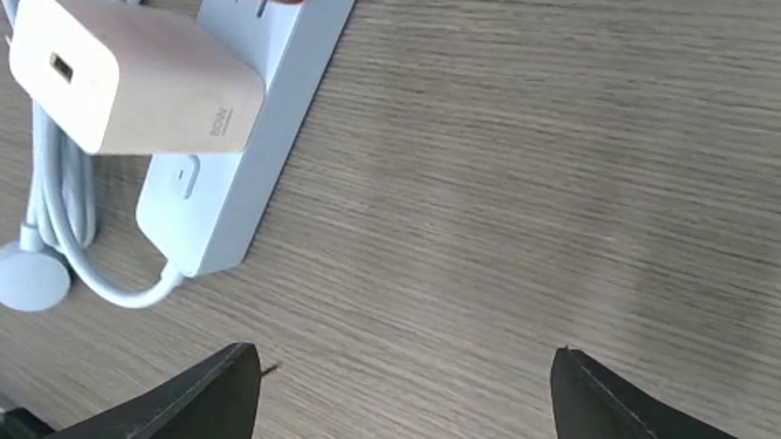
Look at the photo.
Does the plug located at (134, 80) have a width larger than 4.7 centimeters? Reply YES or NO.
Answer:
YES
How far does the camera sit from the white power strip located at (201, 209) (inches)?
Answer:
9.8 inches
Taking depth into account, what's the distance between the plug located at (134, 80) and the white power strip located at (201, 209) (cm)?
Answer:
7.4 centimeters
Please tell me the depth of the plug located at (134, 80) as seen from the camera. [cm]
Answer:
18.0 centimeters
